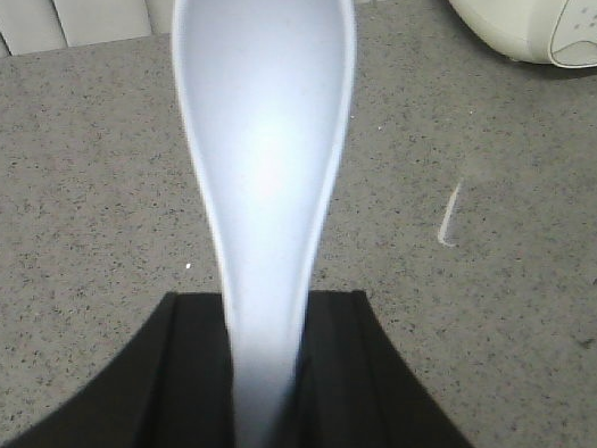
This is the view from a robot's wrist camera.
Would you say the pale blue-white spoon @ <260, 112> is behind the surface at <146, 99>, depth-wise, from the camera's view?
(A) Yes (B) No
(B)
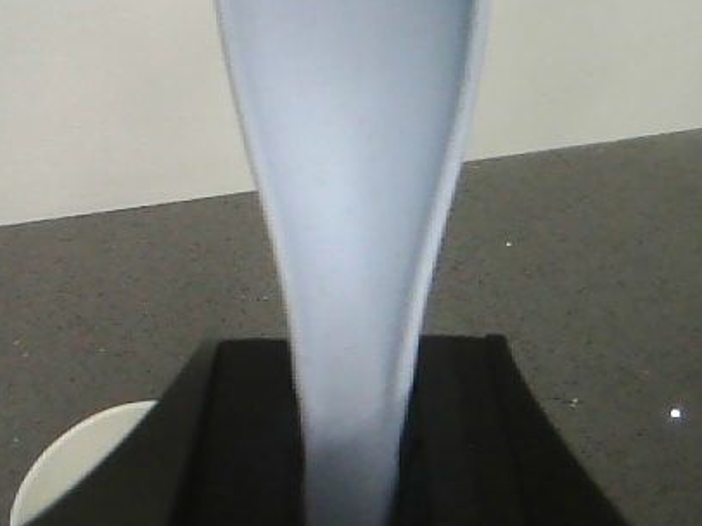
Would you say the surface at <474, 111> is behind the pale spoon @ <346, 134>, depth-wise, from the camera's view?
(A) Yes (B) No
(A)
